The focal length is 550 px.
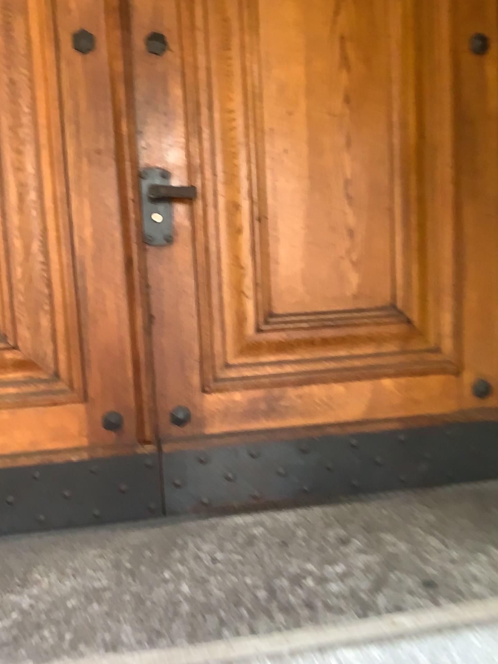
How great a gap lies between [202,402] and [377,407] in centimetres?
57

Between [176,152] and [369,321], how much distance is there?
791mm

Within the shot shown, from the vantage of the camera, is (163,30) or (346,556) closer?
(346,556)

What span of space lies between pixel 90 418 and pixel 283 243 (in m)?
0.79

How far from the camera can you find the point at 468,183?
1774 millimetres

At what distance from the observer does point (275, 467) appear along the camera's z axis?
176 centimetres

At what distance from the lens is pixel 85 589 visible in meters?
1.36

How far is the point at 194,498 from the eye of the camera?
1730 millimetres

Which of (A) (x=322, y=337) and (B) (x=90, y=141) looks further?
(A) (x=322, y=337)

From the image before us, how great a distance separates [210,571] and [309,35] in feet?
5.05

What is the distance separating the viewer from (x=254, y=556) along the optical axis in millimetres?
1481

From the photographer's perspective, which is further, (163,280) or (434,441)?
(434,441)

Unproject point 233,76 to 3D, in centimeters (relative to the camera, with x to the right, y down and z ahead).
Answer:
(-4, -75, 162)

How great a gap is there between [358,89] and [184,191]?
2.03 ft

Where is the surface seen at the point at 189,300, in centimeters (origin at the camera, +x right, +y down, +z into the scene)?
(-18, -9, 168)

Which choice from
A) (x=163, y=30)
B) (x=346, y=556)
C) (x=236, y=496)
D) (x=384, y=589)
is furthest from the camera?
(x=236, y=496)

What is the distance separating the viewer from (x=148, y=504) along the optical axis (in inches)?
67.2

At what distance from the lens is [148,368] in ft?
5.47

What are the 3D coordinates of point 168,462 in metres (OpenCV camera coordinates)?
(-0.25, 0.40, 1.71)

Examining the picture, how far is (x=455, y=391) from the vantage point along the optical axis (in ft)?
6.07

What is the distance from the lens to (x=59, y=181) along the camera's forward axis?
1578mm

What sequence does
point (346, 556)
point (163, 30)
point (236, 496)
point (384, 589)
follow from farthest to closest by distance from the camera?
point (236, 496) → point (163, 30) → point (346, 556) → point (384, 589)

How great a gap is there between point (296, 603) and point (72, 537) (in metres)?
0.69
